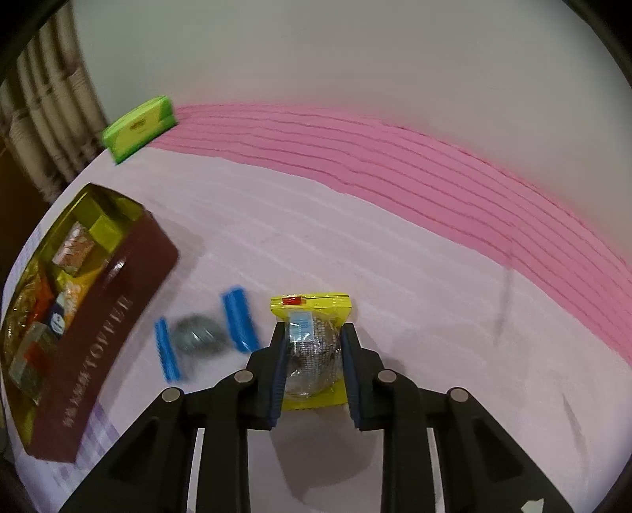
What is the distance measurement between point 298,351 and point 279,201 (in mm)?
126

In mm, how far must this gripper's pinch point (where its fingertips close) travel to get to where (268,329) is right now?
28

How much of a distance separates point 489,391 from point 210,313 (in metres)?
0.177

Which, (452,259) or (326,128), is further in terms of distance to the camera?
(326,128)

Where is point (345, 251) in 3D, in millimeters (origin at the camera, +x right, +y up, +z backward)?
(20, 11, -159)

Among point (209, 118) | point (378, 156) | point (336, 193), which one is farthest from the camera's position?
point (209, 118)

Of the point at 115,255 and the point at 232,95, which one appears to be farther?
the point at 232,95

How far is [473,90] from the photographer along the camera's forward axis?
160 mm

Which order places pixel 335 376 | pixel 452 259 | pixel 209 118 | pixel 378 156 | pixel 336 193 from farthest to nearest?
pixel 209 118 → pixel 378 156 → pixel 336 193 → pixel 452 259 → pixel 335 376

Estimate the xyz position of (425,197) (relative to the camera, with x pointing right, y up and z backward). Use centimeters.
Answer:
(9.2, 5.9, -18.2)

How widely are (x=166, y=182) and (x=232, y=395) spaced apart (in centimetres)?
25.3

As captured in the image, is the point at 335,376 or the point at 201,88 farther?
the point at 201,88

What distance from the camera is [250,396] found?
71 millimetres

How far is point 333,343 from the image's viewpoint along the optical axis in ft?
0.349

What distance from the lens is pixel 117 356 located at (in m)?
0.124

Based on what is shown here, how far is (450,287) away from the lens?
13.9 centimetres

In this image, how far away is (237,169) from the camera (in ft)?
0.717

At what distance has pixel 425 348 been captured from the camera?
0.397 feet

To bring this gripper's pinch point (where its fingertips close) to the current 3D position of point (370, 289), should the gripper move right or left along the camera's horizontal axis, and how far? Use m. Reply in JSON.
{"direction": "right", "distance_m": 0.033}

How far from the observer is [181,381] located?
0.117 meters

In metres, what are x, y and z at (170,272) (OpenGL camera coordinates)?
(-0.107, -0.003, -0.160)

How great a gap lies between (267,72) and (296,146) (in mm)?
165

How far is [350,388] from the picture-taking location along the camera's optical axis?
83mm

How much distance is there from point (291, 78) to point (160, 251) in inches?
11.08

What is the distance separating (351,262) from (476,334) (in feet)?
0.306

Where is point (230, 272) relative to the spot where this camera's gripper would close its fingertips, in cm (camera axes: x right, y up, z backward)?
(-5.6, 3.4, -2.6)

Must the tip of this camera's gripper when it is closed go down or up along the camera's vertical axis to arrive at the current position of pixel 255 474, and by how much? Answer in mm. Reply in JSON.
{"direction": "down", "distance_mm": 70}
